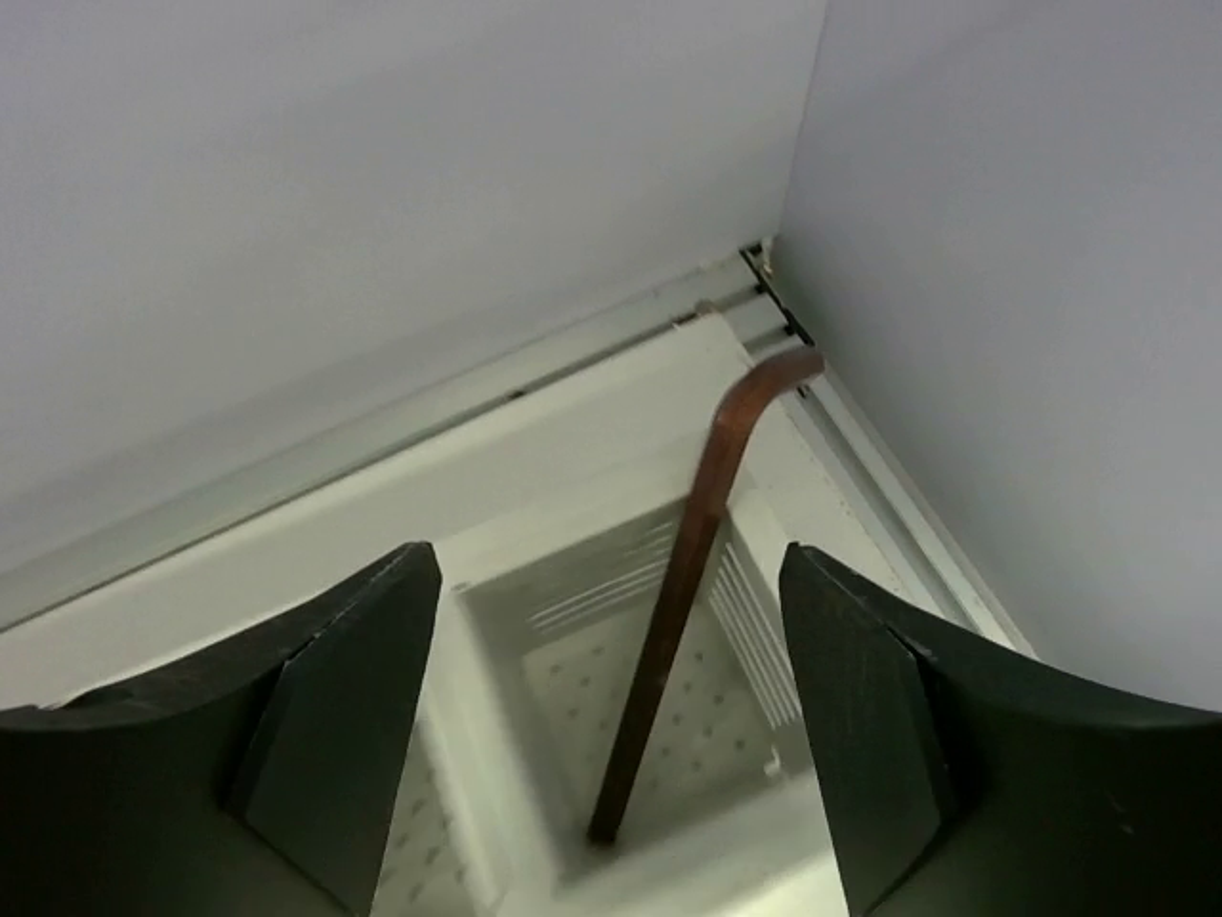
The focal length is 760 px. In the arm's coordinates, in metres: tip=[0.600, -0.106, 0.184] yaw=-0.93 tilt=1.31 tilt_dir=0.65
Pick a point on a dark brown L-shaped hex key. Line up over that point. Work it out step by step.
Dark brown L-shaped hex key: at (669, 593)
Going straight down, the gripper lands at: (628, 691)
Offset right in the image ≈ 0.014 m
Offset up in the image ≈ 0.011 m
Image right, in the arm's axes = (cos(yaw), sin(yaw)) = (cos(-0.93), sin(-0.93)) = (0.598, -0.802)
Image up, in the arm's axes = (-sin(yaw), cos(yaw)) = (0.802, 0.598)
Move = offset right * image right + offset up * image up = 0.014 * (0.598, -0.802) + 0.011 * (0.802, 0.598) = (0.017, -0.005) m
Goal = tip + move = (0.600, -0.106) + (0.017, -0.005) = (0.617, -0.111) m
Length of the move = sqrt(0.017^2 + (-0.005)^2) = 0.018 m
Lined up before the move (within 0.02 m)? 0.018 < 0.02, so yes
